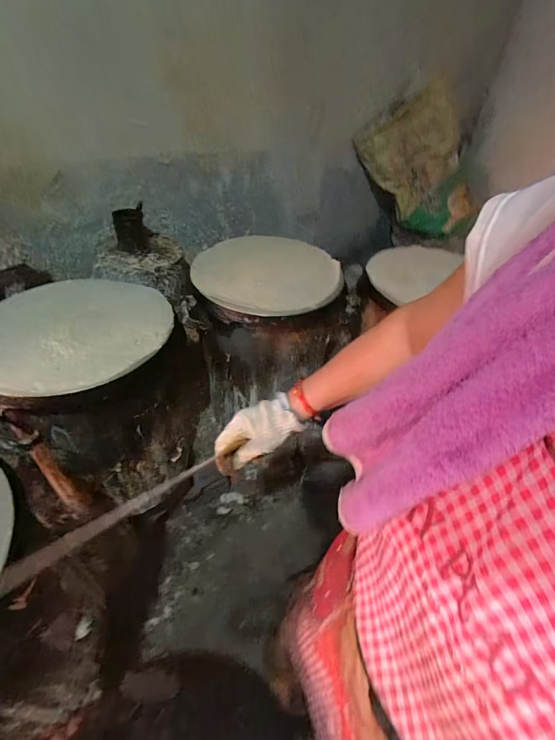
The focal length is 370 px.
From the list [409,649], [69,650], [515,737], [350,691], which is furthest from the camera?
[69,650]

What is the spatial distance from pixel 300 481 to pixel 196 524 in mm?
429

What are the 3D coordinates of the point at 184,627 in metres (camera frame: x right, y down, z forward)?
(-0.290, 0.805, 1.145)

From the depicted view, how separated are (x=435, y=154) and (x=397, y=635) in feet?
6.901

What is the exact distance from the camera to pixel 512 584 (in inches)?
6.71

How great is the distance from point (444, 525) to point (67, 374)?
0.640 meters

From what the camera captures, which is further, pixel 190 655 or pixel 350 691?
pixel 190 655

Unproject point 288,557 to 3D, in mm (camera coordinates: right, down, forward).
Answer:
(41, 688, 1341)

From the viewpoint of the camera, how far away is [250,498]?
1431 millimetres

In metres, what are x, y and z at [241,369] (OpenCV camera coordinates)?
(-0.097, -0.003, 0.976)

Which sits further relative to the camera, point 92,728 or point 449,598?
point 92,728

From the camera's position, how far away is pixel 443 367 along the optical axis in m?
0.197

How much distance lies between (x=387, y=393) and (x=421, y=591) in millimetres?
116

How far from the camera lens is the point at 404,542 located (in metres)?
0.230

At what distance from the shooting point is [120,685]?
3.257 feet

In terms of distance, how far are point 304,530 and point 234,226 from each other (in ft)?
4.200

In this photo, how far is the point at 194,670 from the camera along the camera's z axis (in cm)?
108.3

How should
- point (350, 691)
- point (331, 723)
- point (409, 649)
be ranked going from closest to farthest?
point (409, 649), point (350, 691), point (331, 723)

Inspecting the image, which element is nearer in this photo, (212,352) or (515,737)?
(515,737)

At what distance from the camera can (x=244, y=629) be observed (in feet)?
3.589

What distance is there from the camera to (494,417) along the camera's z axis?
178 millimetres

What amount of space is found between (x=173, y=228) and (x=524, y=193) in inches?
53.84

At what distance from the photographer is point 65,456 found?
74.8cm
